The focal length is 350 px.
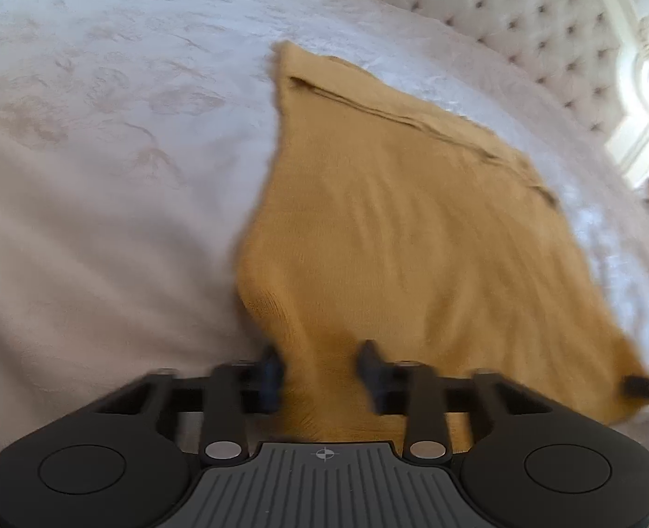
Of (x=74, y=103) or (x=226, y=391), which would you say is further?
(x=74, y=103)

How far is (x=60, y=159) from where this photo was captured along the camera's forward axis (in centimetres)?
14.6

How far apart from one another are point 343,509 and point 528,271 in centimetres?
26.3

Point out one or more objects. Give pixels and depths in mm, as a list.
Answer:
- mustard-yellow knit garment (398, 237): 208 mm
- tufted headboard (538, 28): 955 mm
- white bedcover (96, 191): 144 mm

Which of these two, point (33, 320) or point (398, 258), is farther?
point (398, 258)

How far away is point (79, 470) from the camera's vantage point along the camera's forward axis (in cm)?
4.4

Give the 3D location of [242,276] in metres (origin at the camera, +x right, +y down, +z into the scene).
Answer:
(-0.035, 0.005, 0.145)

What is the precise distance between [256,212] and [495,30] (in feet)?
4.815

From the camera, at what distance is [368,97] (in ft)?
1.172

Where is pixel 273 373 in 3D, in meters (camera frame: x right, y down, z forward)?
(-0.016, 0.034, 0.103)

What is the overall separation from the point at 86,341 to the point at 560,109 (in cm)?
135.6

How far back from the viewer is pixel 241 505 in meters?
0.045

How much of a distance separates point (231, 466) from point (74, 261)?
11.4cm

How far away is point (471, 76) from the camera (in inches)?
34.59

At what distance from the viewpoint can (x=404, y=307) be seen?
17.3cm

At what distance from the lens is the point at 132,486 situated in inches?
1.76

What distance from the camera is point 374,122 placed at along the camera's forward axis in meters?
0.317

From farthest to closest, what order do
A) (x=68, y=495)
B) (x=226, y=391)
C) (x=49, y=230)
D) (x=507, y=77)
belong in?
1. (x=507, y=77)
2. (x=49, y=230)
3. (x=226, y=391)
4. (x=68, y=495)
